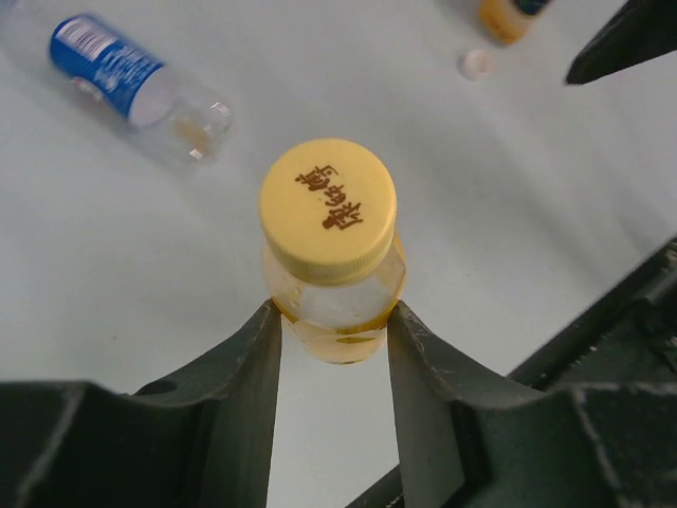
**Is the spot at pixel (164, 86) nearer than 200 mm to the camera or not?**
no

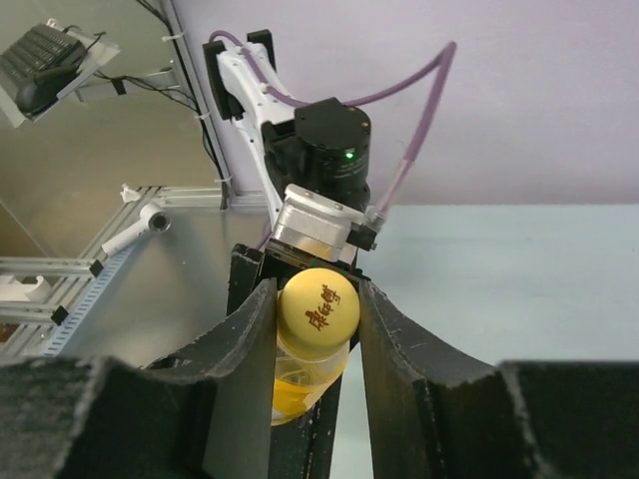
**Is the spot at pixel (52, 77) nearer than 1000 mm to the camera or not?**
yes

